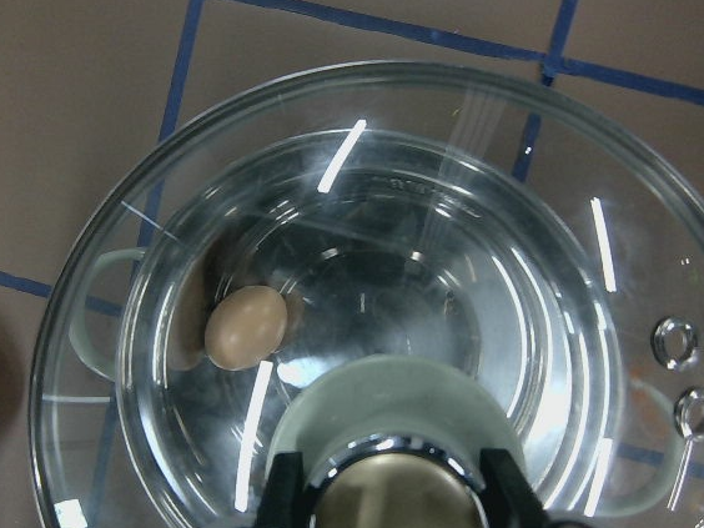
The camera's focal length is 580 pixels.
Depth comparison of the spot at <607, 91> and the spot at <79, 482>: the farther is the spot at <607, 91>.
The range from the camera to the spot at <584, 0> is 0.381 meters.
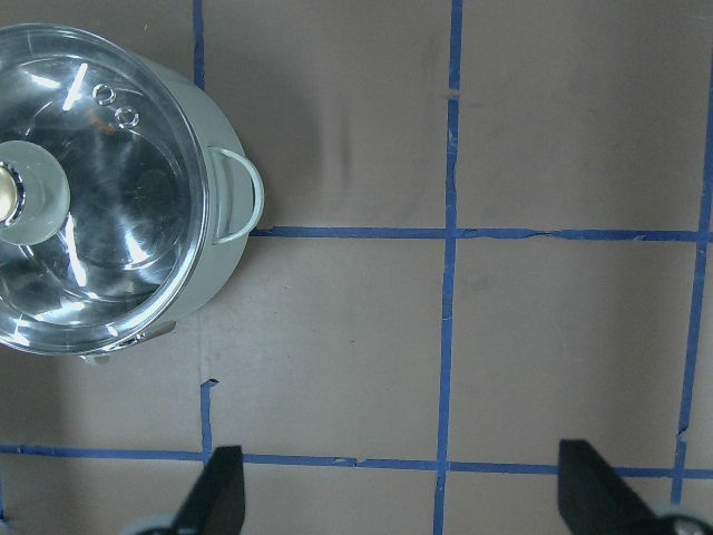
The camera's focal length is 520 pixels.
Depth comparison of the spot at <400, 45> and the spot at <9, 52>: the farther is the spot at <400, 45>.
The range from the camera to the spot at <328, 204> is 0.503 meters.
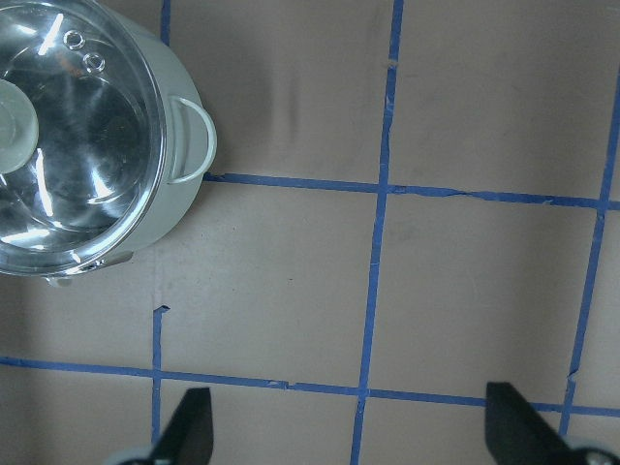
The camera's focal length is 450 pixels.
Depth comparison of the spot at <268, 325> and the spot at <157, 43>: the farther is the spot at <268, 325>.
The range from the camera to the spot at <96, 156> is 0.461 meters.
